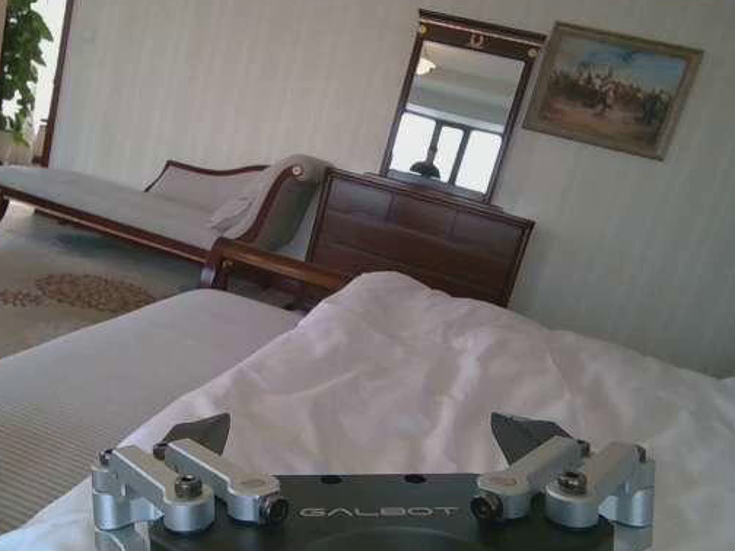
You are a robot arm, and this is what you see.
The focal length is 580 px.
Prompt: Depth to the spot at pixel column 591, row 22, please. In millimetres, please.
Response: approx. 3303 millimetres

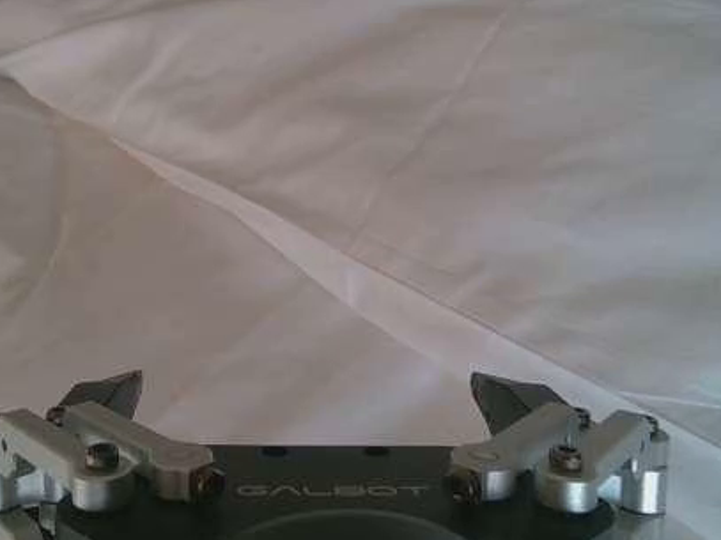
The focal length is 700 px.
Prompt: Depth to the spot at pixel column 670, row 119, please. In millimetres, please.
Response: approx. 286 millimetres

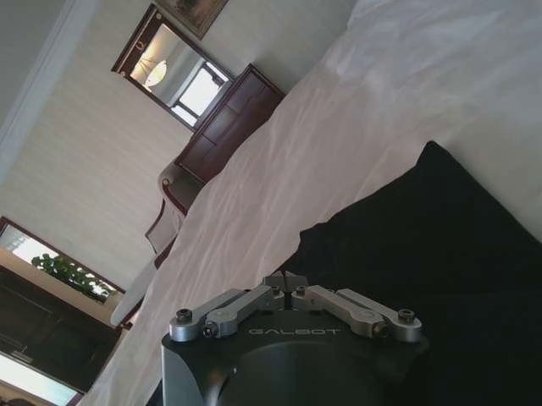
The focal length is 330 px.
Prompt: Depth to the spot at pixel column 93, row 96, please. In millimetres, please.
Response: approx. 3317 millimetres

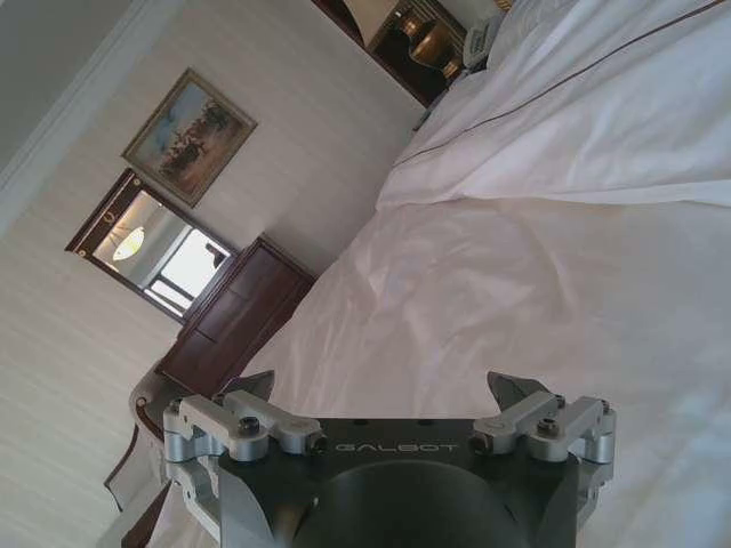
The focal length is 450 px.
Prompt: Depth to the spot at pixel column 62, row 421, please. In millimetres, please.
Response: approx. 3337 millimetres

